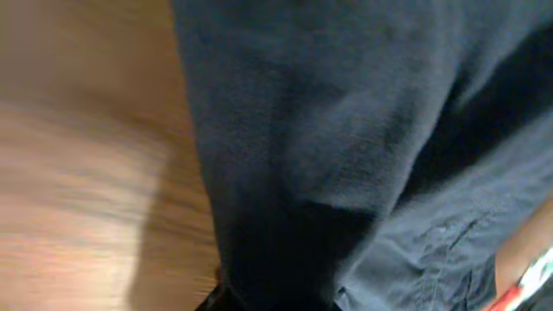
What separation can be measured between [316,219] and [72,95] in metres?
0.09

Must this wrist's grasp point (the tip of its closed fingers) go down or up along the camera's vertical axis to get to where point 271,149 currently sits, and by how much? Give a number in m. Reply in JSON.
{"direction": "up", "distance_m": 0.036}

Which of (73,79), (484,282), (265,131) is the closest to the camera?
(73,79)

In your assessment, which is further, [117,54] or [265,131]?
[265,131]

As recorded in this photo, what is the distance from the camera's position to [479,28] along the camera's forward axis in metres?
0.12

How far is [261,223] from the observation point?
0.10 meters

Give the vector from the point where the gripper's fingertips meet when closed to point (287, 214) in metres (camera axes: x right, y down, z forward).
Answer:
(0.005, -0.012, 0.011)

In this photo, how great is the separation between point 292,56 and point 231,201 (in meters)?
0.05

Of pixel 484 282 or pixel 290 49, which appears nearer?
pixel 290 49

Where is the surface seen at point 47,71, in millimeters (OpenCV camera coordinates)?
(-51, -19, 62)

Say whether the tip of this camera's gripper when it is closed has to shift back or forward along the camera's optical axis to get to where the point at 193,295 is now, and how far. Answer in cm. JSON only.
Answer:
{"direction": "forward", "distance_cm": 2.5}

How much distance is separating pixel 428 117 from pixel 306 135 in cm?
6.7

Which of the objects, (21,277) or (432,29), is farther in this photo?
(432,29)

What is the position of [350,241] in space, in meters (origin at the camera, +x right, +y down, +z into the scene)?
(0.034, 0.039, 0.129)

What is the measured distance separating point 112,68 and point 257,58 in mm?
36

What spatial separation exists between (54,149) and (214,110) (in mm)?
41

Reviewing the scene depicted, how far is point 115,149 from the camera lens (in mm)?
77

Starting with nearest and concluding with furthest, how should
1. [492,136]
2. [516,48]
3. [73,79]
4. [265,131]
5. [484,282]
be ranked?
[73,79] < [265,131] < [516,48] < [492,136] < [484,282]

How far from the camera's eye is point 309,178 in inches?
4.13

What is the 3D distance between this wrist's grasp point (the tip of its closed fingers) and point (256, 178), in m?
0.03

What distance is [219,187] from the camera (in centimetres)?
9.3

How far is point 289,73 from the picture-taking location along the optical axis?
8.2cm

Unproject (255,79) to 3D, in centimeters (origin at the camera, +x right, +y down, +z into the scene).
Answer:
(-0.6, -2.2, 7.9)

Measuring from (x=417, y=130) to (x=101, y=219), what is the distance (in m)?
0.13

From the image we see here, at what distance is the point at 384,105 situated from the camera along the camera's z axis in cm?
10.8

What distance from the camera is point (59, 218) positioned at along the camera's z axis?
0.257ft

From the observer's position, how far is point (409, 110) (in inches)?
4.58
